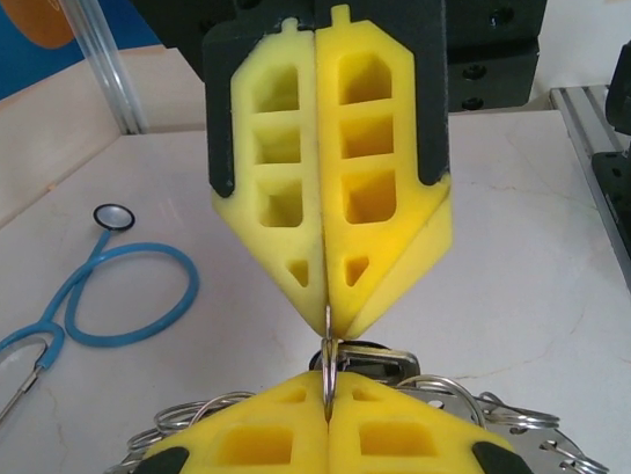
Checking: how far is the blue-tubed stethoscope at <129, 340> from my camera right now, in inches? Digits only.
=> 15.2
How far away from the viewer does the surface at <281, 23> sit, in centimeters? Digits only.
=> 9.3
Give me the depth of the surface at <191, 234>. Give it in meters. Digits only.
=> 0.504
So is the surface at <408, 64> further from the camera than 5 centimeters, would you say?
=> yes
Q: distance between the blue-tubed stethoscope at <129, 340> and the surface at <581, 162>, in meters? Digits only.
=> 0.481
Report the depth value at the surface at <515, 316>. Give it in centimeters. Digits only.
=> 33.5
